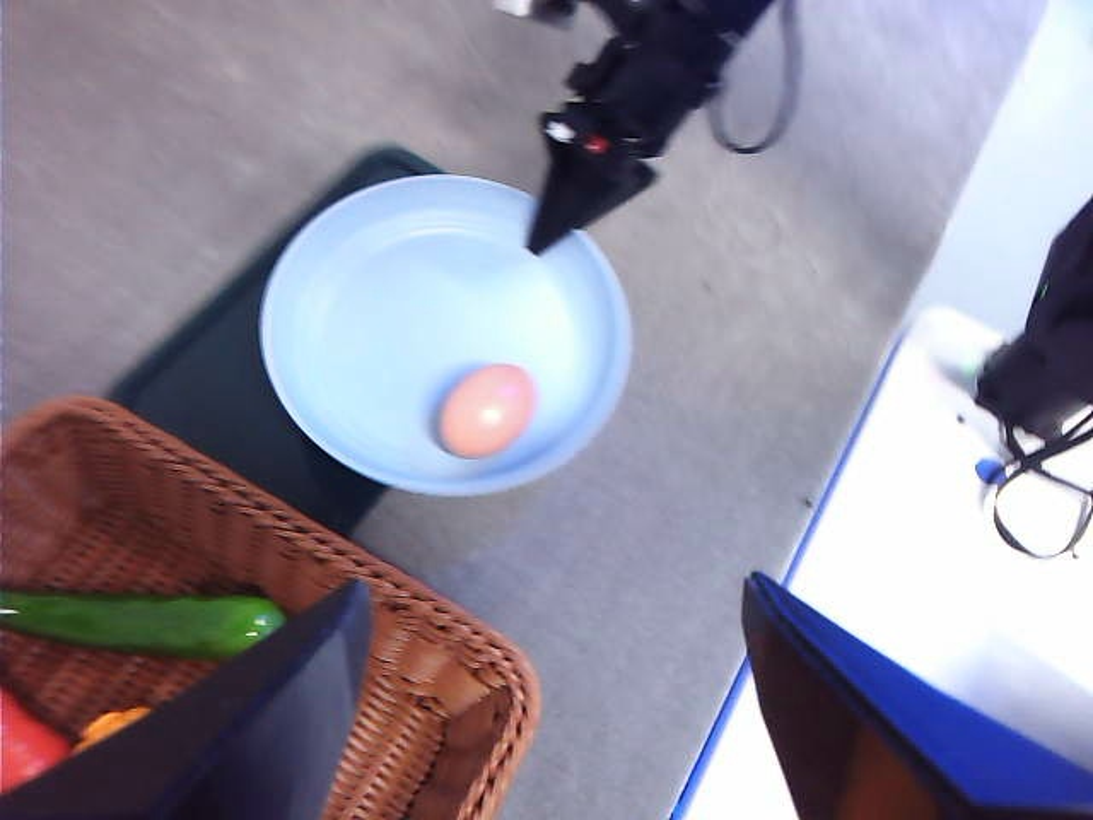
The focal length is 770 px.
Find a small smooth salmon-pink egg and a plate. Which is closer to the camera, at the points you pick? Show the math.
Small smooth salmon-pink egg: pixel (487, 409), depth ≈ 41.6 cm
Plate: pixel (412, 286), depth ≈ 46.3 cm
Depths: 41.6 < 46.3
Closer: small smooth salmon-pink egg
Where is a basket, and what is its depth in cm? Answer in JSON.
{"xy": [115, 508], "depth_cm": 42.4}
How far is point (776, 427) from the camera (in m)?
0.506
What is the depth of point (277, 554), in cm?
38.6
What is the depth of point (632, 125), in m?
0.407
